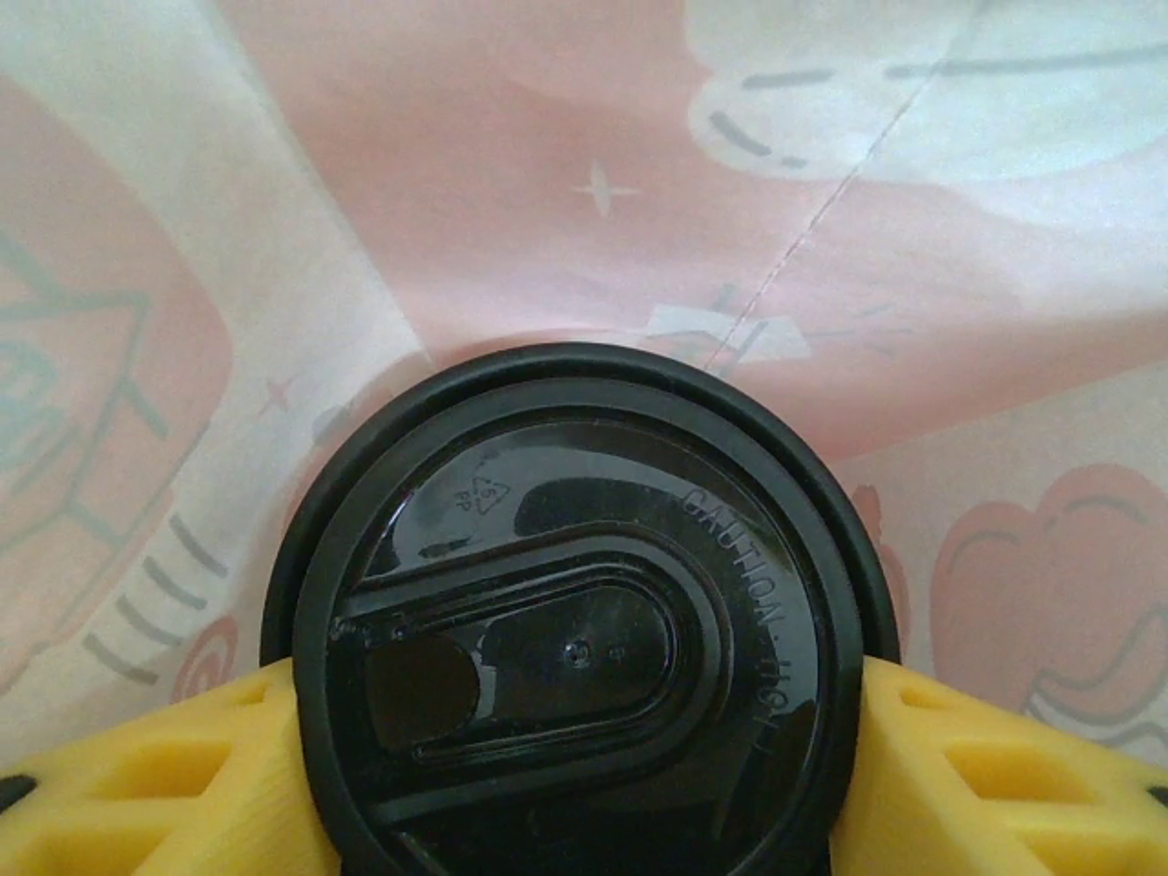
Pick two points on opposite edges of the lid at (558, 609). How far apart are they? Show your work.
True size ≈ 8.1 cm
Opposite edges: (265, 609), (889, 609)
Size in pixels = 889 - 265 = 624 px
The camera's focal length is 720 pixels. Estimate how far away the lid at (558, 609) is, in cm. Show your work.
Distance = focal length · true size / size in pixels = 720 · 8.1 / 624 = 9.3 cm
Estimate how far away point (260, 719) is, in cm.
7.6
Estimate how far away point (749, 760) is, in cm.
8.5
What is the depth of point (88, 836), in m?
0.057
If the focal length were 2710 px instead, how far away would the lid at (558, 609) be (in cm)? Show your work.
Distance = focal length · true size / size in pixels = 2710 · 8.1 / 624 = 35.2 cm
